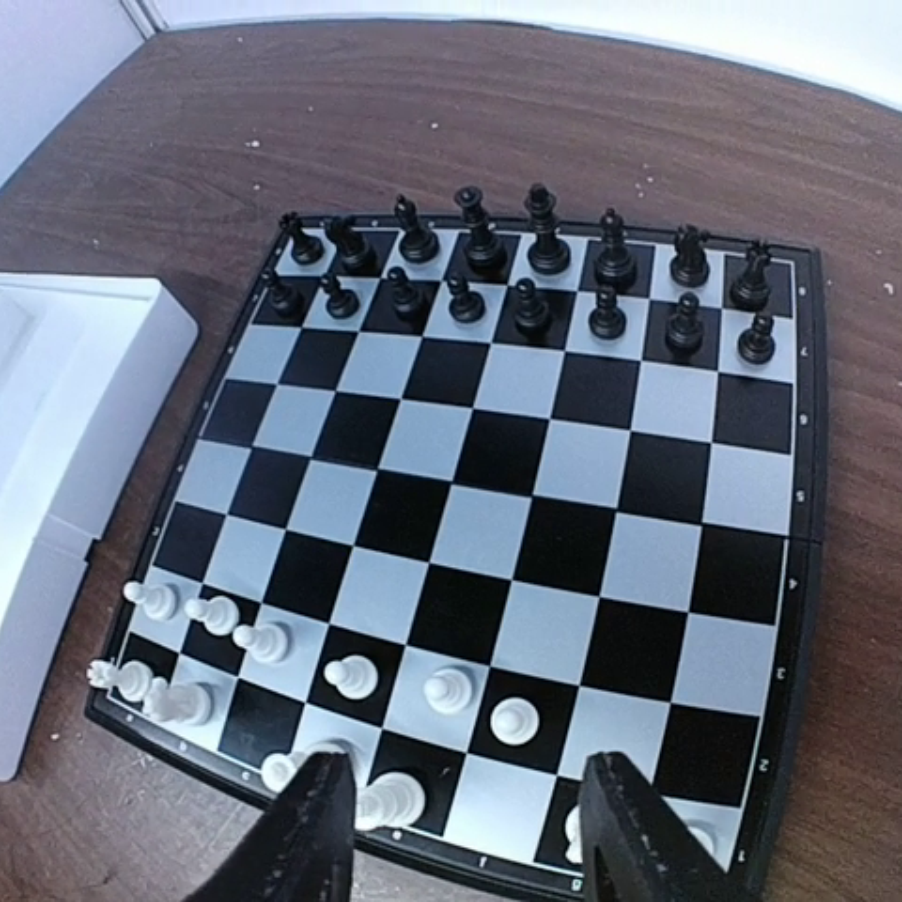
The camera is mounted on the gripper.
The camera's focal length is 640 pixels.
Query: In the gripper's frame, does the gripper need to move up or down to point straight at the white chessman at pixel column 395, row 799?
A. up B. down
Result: B
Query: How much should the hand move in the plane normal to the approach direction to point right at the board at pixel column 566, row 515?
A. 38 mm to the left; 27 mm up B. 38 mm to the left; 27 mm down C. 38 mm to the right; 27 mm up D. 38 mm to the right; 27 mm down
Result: D
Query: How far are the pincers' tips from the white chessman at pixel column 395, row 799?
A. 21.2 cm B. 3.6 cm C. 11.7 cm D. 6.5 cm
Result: C
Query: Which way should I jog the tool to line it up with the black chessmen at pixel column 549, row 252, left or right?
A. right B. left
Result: A
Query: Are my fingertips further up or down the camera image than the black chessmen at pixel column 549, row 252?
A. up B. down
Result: B
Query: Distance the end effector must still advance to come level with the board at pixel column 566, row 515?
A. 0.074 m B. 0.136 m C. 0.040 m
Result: B
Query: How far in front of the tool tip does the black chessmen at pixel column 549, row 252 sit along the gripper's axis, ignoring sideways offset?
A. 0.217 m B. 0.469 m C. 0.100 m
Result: A
